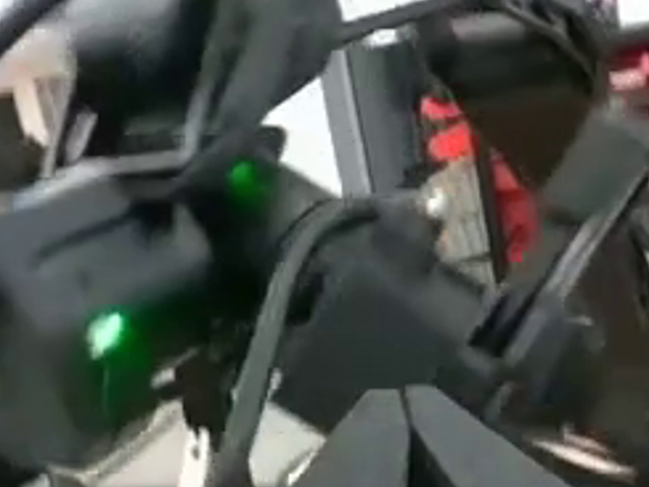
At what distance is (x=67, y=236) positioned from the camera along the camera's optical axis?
0.237 m

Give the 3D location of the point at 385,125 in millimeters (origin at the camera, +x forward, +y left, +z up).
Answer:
(5191, -363, 701)

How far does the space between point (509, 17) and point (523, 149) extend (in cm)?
8.7

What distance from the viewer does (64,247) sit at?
0.235 m

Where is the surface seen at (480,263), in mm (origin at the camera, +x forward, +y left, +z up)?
(2642, -478, -64)

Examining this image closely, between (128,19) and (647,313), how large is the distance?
0.420 meters

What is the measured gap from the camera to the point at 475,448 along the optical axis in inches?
3.31

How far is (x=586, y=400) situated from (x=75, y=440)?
148 mm

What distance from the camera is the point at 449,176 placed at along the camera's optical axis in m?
2.675

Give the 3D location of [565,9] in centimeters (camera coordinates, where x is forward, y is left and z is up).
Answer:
(44.7, -12.4, 12.0)

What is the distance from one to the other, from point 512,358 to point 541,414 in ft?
0.065

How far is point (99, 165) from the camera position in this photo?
257 mm

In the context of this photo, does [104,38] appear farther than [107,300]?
Yes

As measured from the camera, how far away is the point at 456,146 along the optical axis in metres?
2.620

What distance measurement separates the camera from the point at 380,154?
5.225 meters

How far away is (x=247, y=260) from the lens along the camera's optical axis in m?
0.274

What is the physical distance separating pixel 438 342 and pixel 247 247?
0.071 meters

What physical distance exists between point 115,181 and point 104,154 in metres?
0.025

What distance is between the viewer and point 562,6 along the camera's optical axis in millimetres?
447
